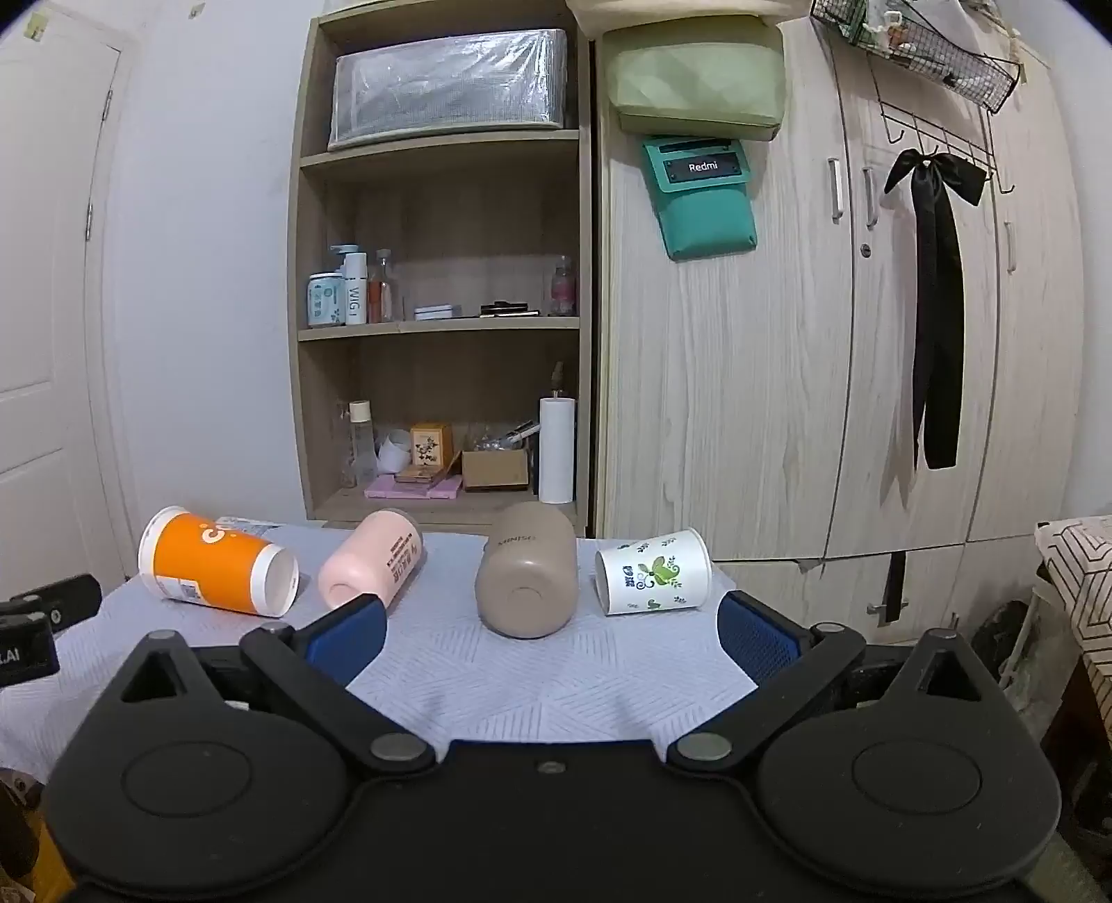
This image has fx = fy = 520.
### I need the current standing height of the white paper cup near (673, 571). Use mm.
57

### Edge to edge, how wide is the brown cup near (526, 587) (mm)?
69

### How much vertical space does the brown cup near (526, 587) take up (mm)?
73

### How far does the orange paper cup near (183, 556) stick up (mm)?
75

